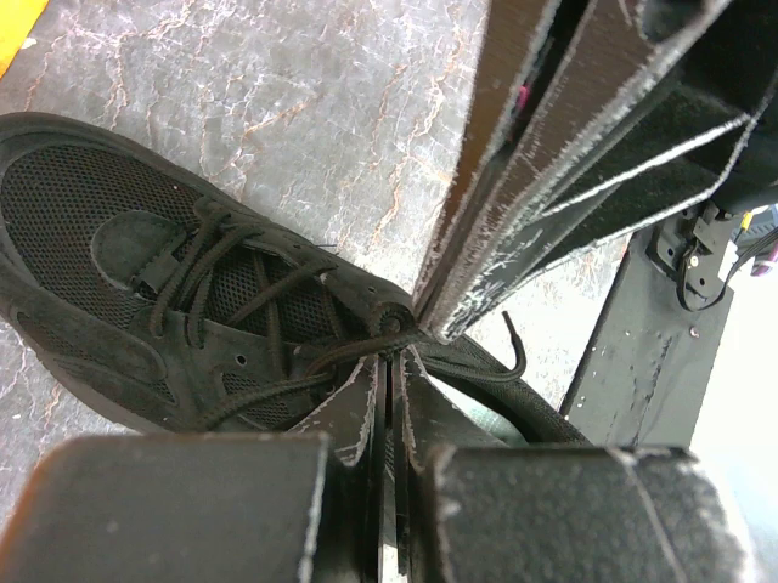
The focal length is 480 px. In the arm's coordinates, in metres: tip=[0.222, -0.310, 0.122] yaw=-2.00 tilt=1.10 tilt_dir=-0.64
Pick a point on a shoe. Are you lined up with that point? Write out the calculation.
Shoe: at (182, 312)
Going straight down, the gripper lands at: (390, 352)
Error right in the image ≈ -0.063 m
Error up in the image ≈ 0.014 m
Image right, in the arm's axes = (cos(yaw), sin(yaw)) = (cos(-2.00), sin(-2.00)) = (-0.416, -0.909)
Image up, in the arm's axes = (-sin(yaw), cos(yaw)) = (0.909, -0.416)
Move = error right · image right + error up · image up = -0.063 · (-0.416, -0.909) + 0.014 · (0.909, -0.416) = (0.039, 0.051) m
New position = tip + move = (0.222, -0.310) + (0.039, 0.051) = (0.261, -0.259) m
Length of the move = √(0.039² + 0.051²) = 0.064 m
Lined up (within 0.02 m)? 0.064 ≥ 0.02, so no
